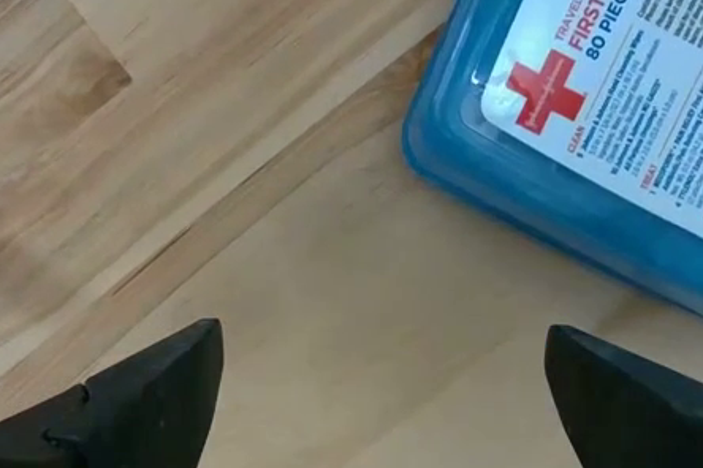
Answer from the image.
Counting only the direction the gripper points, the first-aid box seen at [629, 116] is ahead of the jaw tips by 2.4 cm.
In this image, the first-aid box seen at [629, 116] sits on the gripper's right.
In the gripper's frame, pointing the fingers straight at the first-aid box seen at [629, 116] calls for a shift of 5.4 cm right and 4.7 cm up.
